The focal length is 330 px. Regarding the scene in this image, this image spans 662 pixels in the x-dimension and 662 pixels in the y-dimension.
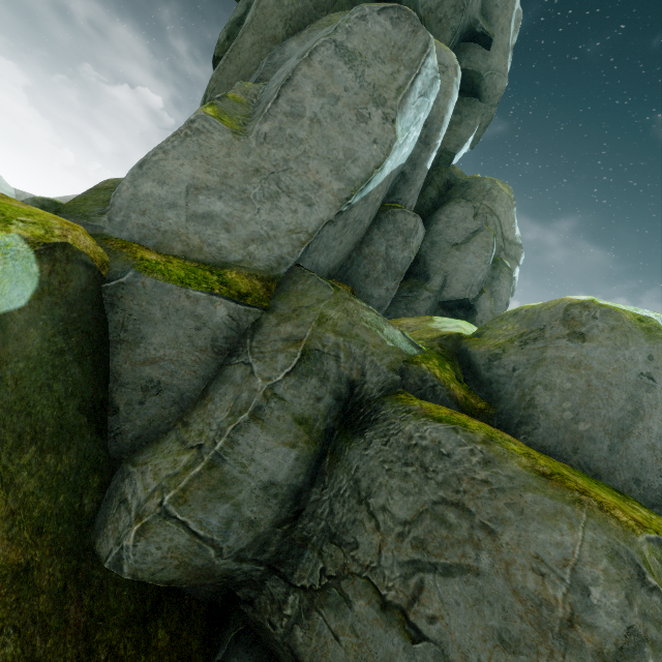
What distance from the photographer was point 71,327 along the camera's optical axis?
14.3ft

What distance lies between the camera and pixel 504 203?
12.3m

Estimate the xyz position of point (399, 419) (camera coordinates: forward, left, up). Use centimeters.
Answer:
(445, -92, -119)

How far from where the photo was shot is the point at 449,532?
3.59m

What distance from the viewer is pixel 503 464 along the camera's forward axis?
3631 millimetres

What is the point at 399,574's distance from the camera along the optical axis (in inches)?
147

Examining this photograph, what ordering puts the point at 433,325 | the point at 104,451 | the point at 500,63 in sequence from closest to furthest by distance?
the point at 104,451
the point at 433,325
the point at 500,63

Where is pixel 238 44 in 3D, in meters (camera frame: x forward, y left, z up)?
(9.99, 2.79, 8.63)

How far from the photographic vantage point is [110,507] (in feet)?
13.8

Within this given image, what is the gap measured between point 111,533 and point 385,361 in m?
4.13

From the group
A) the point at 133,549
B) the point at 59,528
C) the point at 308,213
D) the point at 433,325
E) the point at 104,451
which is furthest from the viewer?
the point at 433,325

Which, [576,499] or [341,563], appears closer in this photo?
[576,499]

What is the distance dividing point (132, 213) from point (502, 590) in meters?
7.30

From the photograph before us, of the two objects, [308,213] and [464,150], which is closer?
[308,213]

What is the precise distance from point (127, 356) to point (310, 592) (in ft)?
13.4

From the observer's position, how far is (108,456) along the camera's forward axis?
15.0 feet

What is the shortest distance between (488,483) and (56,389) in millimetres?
5232

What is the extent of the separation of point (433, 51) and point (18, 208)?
915cm

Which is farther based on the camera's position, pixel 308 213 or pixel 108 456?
pixel 308 213

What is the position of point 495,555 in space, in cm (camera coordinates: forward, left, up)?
(322, -161, -219)

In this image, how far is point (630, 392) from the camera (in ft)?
14.6

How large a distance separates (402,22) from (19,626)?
1203 centimetres

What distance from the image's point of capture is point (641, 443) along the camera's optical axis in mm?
4305
